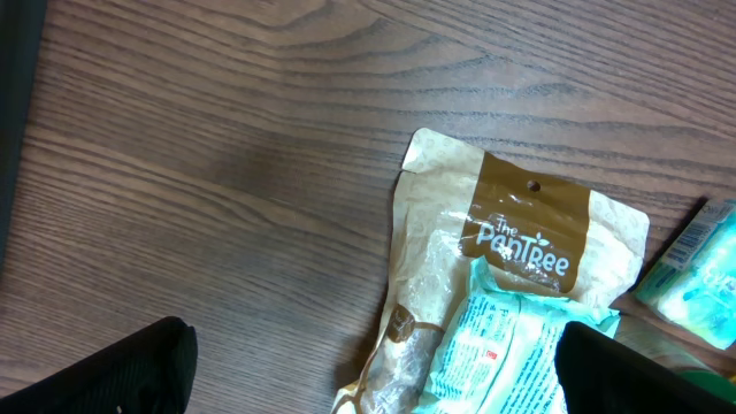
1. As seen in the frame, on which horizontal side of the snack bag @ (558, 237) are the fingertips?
Left.
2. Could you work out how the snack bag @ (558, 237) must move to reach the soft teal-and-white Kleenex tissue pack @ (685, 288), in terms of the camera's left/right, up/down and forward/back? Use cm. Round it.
7 cm right; 3 cm down; 0 cm forward.
